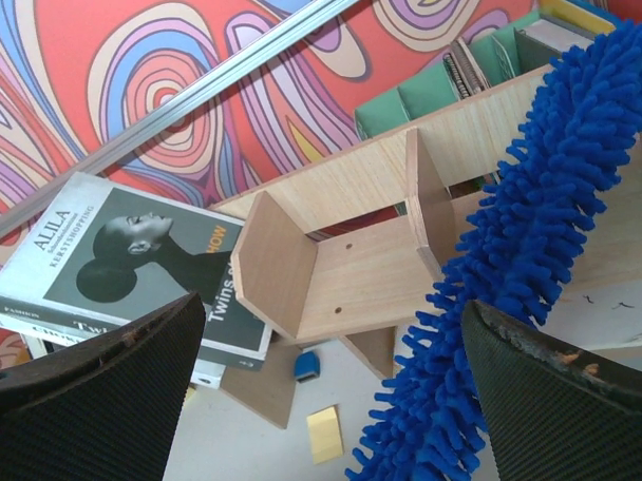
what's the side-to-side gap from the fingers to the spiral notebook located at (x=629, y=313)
Right: 28.4 cm.
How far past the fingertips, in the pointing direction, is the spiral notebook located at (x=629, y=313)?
13.6 cm.
